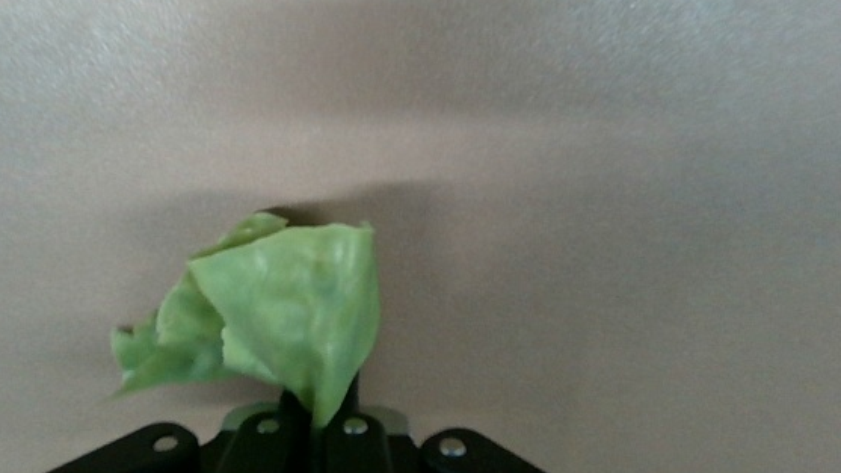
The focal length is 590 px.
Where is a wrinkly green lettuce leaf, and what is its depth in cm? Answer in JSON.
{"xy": [275, 304], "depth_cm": 13.0}
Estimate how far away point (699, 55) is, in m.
0.153
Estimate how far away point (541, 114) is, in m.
0.155
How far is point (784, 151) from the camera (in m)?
0.160
